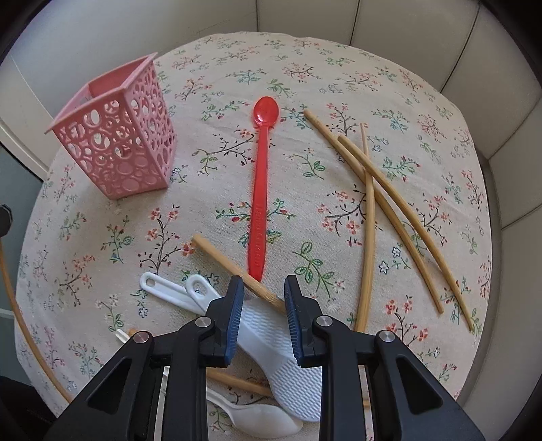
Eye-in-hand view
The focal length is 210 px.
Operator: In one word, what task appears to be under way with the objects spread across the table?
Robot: Tidying
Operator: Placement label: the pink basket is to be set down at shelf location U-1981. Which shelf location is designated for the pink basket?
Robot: Shelf location U-1981
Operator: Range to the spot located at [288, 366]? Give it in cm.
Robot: About 11.1 centimetres.
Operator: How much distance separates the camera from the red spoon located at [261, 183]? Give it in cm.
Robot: About 16.4 centimetres.
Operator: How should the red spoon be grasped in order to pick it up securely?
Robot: Close the gripper across its narrow handle and lift it gently.
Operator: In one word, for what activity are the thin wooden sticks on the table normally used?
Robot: Eating
